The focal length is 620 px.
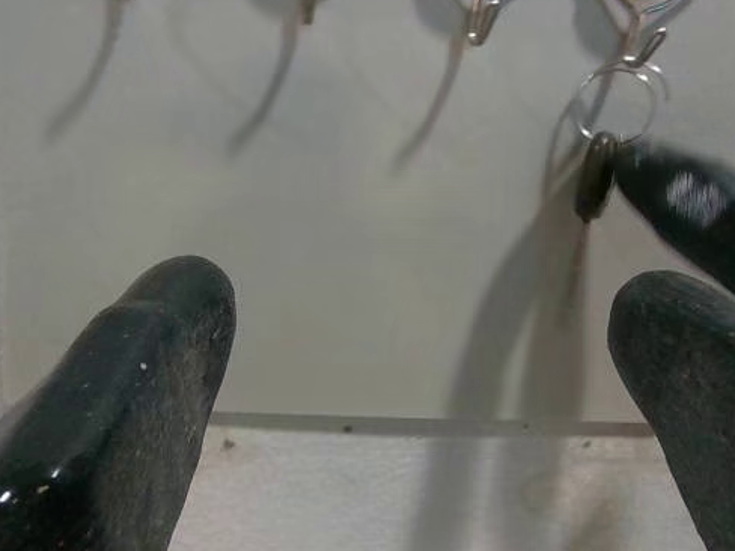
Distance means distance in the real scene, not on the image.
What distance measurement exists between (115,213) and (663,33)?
228mm

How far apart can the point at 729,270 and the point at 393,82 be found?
135 mm

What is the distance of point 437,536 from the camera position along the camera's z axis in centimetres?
31.8

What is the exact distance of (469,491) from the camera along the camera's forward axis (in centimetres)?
31.0

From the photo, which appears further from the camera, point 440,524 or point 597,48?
point 440,524

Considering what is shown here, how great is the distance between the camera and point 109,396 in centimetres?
6.3

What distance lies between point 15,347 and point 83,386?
0.226 m

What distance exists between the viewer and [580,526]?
1.075 feet

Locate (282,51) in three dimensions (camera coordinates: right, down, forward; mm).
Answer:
(-32, -84, 226)

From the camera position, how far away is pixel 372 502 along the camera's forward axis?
305mm

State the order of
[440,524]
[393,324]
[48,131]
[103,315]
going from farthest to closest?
[440,524] → [393,324] → [48,131] → [103,315]

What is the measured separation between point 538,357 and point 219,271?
0.708 feet

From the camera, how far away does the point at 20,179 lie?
0.233 meters

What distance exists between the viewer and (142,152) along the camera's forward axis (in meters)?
0.234

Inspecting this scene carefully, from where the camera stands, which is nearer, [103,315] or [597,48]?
[103,315]

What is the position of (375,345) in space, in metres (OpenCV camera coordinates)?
(0.004, 0.031, 0.273)

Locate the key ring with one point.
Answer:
(615, 109)

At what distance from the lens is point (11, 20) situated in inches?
8.39
